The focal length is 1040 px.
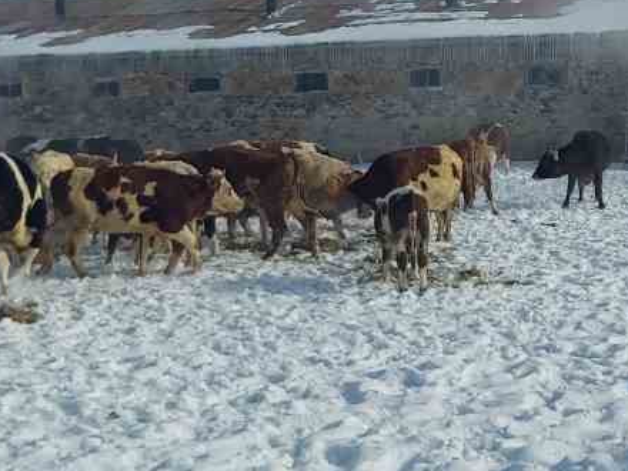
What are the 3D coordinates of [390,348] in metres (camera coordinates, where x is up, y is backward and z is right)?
(-0.87, -8.20, 0.61)

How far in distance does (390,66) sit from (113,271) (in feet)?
51.5

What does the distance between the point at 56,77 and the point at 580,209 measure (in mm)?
17749

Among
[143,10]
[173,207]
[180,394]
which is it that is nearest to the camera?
[180,394]

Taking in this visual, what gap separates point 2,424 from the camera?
6681mm

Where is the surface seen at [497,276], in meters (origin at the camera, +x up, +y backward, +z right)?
(-0.43, -11.30, 2.01)

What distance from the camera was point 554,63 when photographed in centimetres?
2561

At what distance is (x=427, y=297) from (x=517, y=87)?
662 inches

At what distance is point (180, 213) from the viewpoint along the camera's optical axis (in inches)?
477

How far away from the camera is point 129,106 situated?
29.4m

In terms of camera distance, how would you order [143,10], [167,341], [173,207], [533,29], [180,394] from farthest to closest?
[143,10] → [533,29] → [173,207] → [167,341] → [180,394]

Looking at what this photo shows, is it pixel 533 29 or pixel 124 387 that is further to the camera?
pixel 533 29

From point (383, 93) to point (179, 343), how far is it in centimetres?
1917

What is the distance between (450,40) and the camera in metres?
26.3

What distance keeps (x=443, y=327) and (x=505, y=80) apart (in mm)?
18214

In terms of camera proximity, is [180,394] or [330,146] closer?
[180,394]

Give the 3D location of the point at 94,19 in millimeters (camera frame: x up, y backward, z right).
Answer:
(7224, -34608, -7210)

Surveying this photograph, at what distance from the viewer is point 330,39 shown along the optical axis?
27450mm

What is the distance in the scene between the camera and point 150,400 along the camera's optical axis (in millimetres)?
7072

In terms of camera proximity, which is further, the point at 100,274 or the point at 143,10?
the point at 143,10

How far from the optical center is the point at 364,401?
6.83m

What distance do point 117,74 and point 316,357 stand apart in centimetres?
2261

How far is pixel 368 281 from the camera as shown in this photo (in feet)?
37.0
